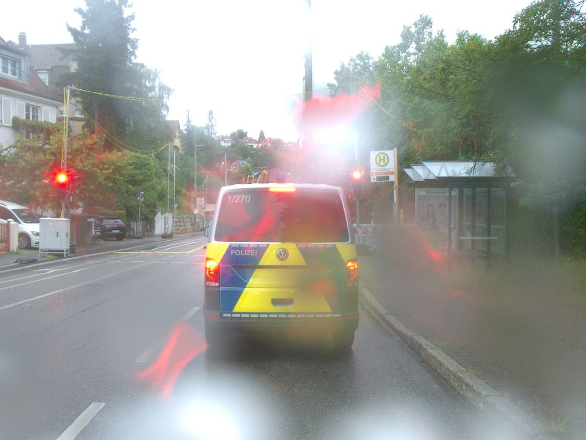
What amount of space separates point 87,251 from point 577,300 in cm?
2035

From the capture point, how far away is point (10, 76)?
37.3 m

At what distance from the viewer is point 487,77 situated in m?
13.0

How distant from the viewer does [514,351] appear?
22.4 feet

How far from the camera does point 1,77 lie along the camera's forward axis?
36025 millimetres

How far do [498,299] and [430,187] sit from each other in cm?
809

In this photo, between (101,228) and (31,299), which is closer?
(31,299)

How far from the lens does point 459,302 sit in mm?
11048

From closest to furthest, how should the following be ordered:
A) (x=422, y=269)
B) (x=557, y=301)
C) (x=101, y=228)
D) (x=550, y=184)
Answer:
(x=557, y=301) < (x=422, y=269) < (x=550, y=184) < (x=101, y=228)

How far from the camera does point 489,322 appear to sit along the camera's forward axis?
9.04 meters

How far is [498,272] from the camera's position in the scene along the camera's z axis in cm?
1376

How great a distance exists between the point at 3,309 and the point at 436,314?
7047 millimetres

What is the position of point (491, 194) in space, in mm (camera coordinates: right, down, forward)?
(5996, -753, 19191)

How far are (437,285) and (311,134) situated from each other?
149 ft

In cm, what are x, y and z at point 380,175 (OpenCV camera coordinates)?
(267, -131, 1928)

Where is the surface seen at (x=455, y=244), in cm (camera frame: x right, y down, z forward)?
(496, 71, 1927)

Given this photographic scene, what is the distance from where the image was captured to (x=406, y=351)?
7594 millimetres

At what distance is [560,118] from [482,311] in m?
5.56

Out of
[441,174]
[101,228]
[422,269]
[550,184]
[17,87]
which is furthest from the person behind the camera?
[17,87]

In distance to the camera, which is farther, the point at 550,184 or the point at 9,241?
the point at 9,241

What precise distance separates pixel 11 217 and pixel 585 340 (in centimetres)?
2518

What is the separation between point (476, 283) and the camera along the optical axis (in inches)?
509

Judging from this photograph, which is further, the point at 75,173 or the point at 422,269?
the point at 75,173
